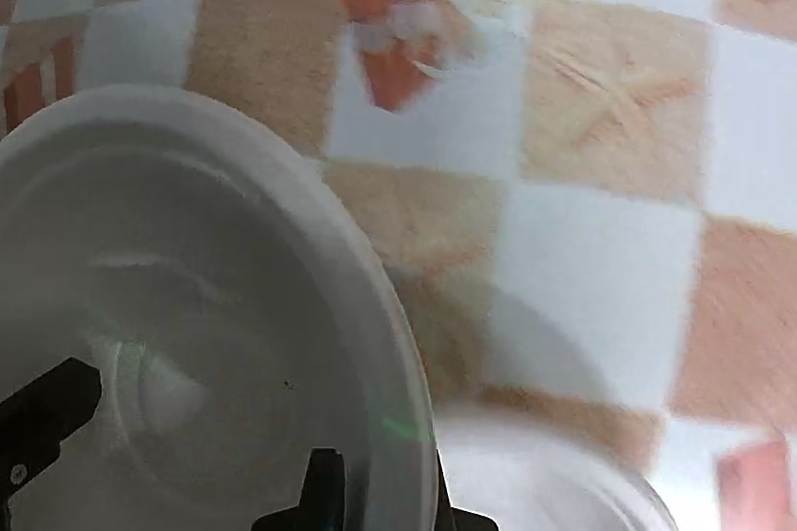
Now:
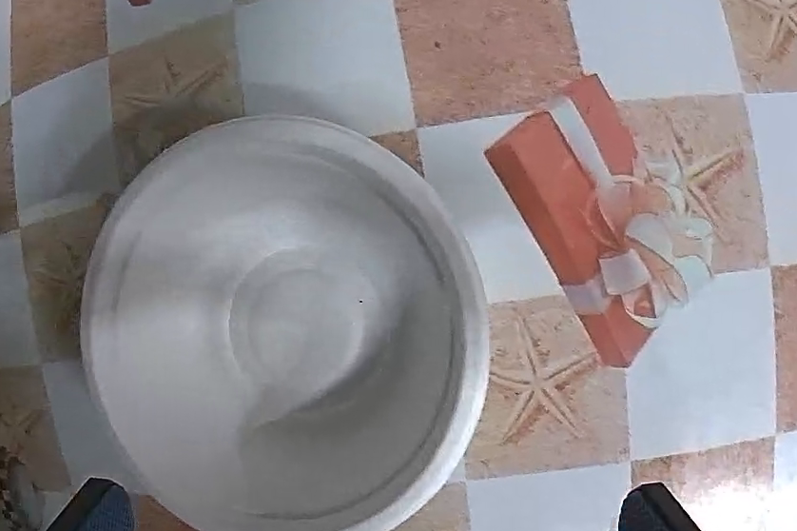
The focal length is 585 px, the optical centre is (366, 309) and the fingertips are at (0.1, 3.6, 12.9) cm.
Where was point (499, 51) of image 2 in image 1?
[772, 361]
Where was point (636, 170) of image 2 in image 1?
out of view
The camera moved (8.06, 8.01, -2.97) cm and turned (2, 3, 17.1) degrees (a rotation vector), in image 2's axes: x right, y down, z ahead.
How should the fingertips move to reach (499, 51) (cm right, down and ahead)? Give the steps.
In image 1: (772, 361)
Lens distortion: too large to triangulate
Depth ≈ 20.1 cm
Right of the camera ≈ 5.0 cm
Down from the camera ≈ -9.7 cm
Offset = (right, down, depth) - fingertips = (5.0, -9.7, 20.1) - (0.1, 3.6, 12.9) = (4.9, -13.3, 7.2) cm
Between the fingers? no
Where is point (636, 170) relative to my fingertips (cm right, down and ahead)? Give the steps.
In image 1: out of view, so can't triangulate
Depth ≈ 19.6 cm
Right of the camera ≈ 10.0 cm
Down from the camera ≈ -5.2 cm
Offset = (right, down, depth) - fingertips = (10.0, -5.2, 19.6) - (0.1, 3.6, 12.9) = (9.9, -8.8, 6.7) cm
Between the fingers? no
